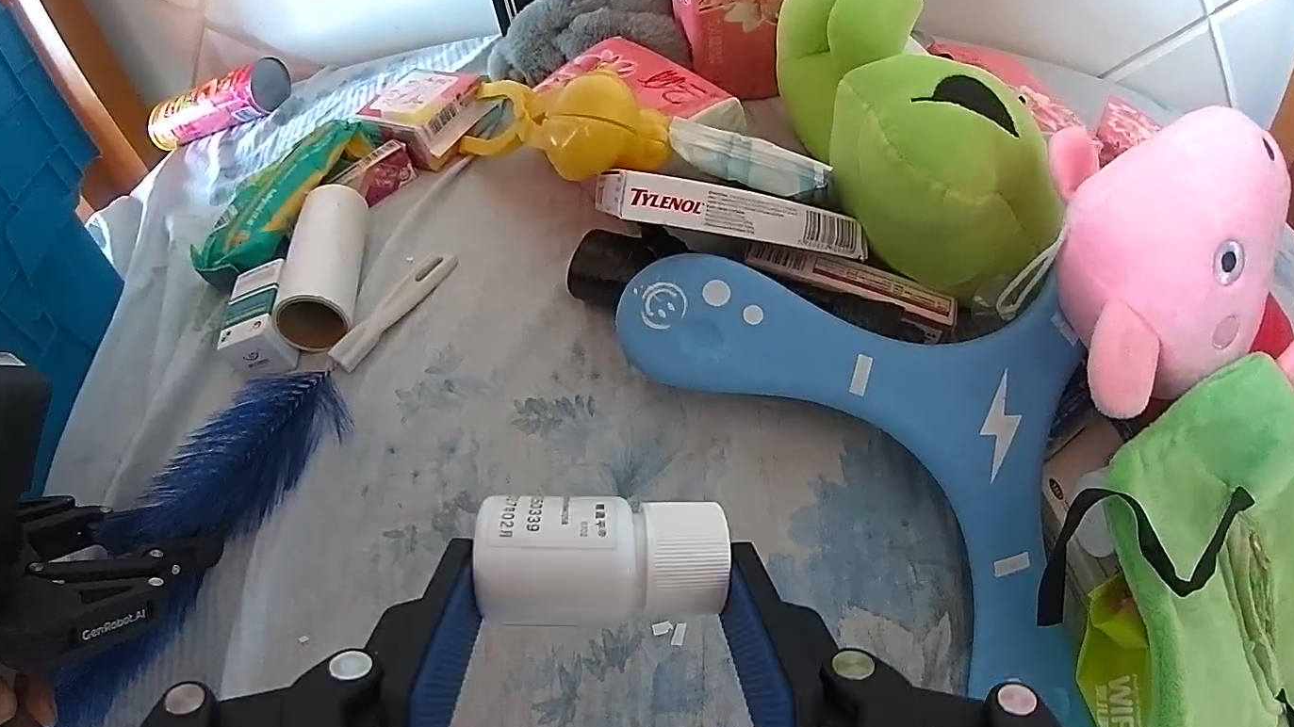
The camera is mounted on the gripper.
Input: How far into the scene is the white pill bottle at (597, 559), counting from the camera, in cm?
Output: 10.8
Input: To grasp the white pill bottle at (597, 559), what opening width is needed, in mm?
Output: 27
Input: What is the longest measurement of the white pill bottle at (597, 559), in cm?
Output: 5.0
